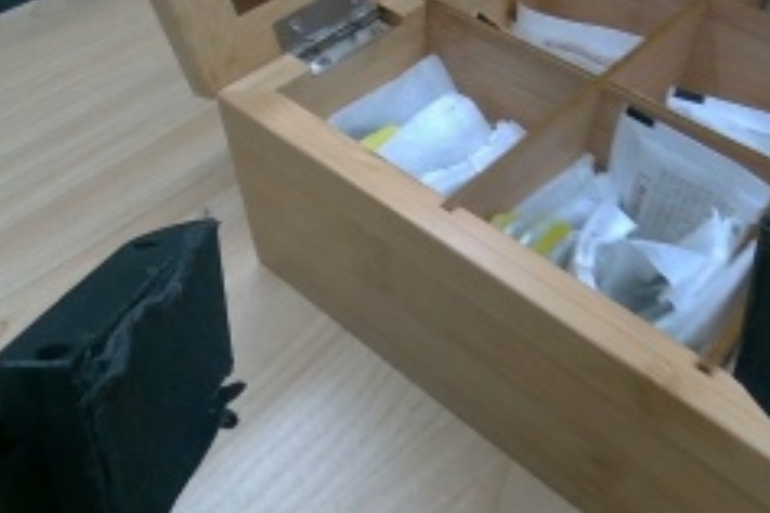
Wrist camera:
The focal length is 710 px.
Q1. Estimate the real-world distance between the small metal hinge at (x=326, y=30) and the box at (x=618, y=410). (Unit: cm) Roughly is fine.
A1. 15 cm

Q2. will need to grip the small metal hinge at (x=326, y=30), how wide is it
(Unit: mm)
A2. 18 mm

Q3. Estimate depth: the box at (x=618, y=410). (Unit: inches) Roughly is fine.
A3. 6 in

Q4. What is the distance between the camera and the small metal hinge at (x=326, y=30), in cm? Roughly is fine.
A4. 22 cm

